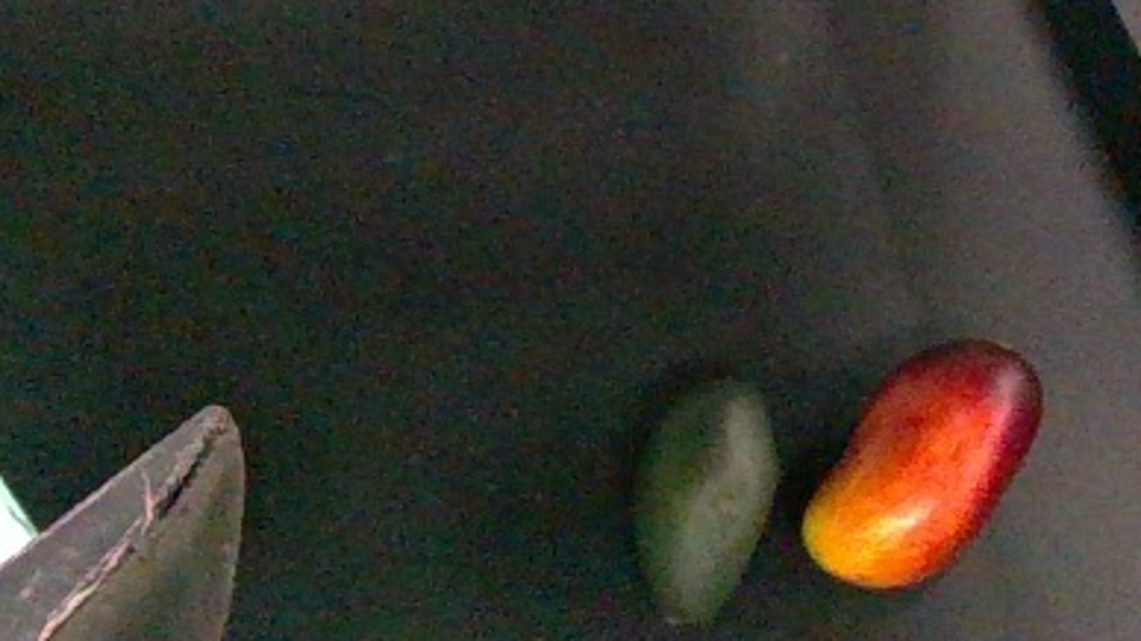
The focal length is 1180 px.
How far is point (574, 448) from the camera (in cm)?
50.4
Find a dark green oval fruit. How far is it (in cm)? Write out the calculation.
Location: (707, 495)
Endpoints: (705, 380), (705, 621)
Span in pixels = 621 − 380 = 241 px
Physical span ≈ 9.3 cm
Depth = focal length × physical span ÷ span in pixels = 1180 × 9.3 ÷ 241 = 45.5 cm
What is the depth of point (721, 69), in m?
0.644
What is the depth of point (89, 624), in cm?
7.5
